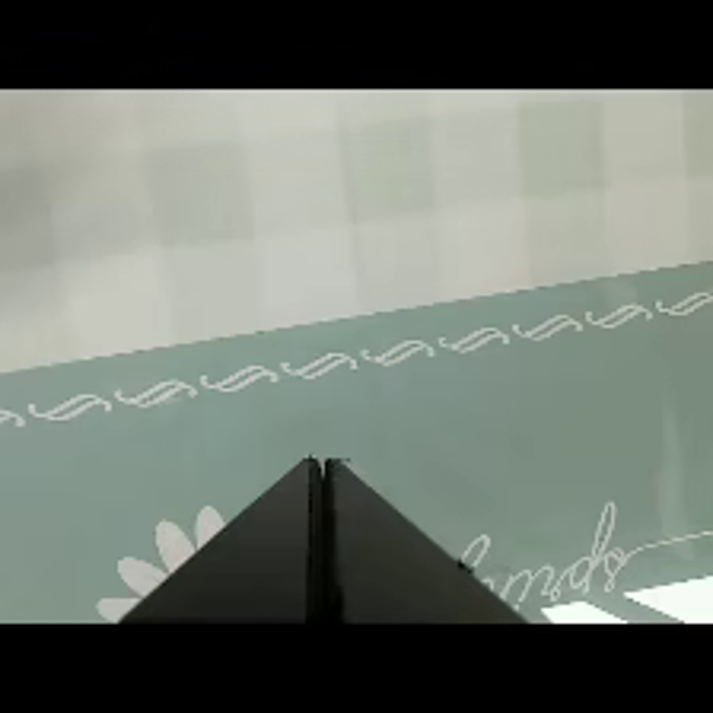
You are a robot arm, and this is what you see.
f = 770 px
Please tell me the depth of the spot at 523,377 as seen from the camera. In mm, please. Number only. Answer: 342
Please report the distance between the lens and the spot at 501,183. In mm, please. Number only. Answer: 326
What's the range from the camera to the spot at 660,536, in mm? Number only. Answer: 368
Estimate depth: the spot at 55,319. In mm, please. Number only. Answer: 302
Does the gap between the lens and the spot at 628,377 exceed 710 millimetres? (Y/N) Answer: N
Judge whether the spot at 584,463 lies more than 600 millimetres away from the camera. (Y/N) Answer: N
